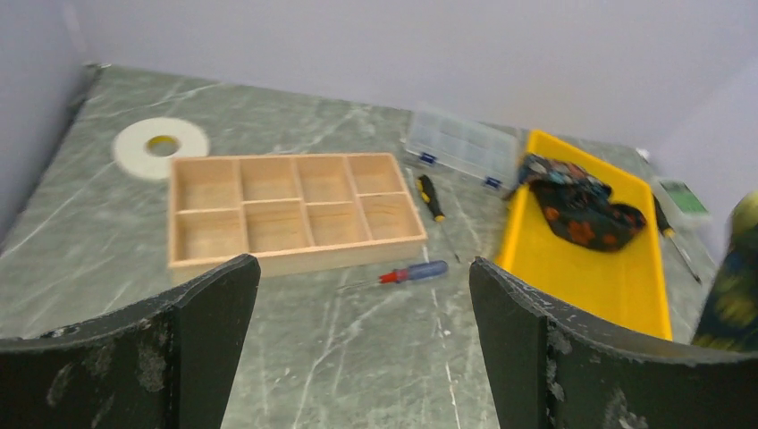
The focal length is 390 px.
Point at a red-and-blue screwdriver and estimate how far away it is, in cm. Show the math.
Location: (427, 270)
Edge pixels: (344, 286), (447, 266)
Size in pixels = sqrt((447 - 344)^2 + (286 - 266)^2) = 105 px
True size: about 14.8 cm
Distance = focal length * true size / size in pixels = 390 * 14.8 / 105 = 55.0 cm
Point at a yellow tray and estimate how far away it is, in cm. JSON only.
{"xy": [611, 283], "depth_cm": 62.6}
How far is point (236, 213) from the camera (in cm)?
48.2
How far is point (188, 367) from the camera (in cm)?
9.4
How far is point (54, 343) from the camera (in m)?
0.063
